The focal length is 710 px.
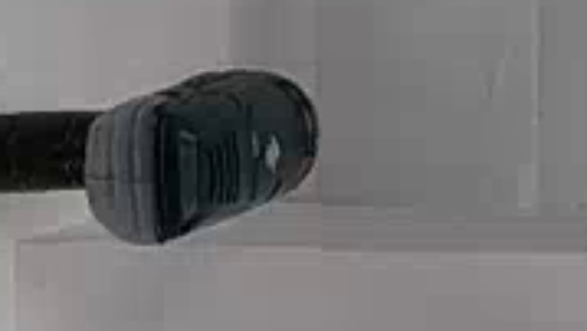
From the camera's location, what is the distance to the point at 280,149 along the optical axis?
0.241 metres

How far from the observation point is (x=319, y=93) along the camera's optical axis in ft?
3.122

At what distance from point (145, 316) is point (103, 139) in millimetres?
198

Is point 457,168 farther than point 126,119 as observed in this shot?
Yes

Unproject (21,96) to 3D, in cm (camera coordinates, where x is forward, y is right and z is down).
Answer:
(40.0, -15.8, -4.0)

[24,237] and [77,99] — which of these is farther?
[77,99]

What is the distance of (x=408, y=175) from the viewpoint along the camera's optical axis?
0.943m

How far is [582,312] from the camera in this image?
353mm

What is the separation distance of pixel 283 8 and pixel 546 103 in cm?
35.5

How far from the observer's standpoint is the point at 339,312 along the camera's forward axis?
0.365 meters

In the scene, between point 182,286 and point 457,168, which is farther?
point 457,168

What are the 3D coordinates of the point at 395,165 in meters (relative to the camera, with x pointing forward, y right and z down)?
(0.944, 0.130, 0.001)

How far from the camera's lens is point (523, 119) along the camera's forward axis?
3.049ft

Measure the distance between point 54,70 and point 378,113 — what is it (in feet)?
1.858

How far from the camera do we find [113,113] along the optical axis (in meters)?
0.204

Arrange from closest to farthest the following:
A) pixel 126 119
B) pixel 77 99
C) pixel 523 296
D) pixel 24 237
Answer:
pixel 126 119 → pixel 523 296 → pixel 24 237 → pixel 77 99

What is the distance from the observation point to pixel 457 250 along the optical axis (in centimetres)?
36.2

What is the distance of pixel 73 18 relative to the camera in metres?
0.476

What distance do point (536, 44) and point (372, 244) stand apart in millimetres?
628

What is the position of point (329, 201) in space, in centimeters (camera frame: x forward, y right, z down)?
(95.1, 4.6, 4.9)

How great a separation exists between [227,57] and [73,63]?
1.596ft

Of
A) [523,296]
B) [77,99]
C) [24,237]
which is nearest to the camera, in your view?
[523,296]

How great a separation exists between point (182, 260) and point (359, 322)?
0.098 m
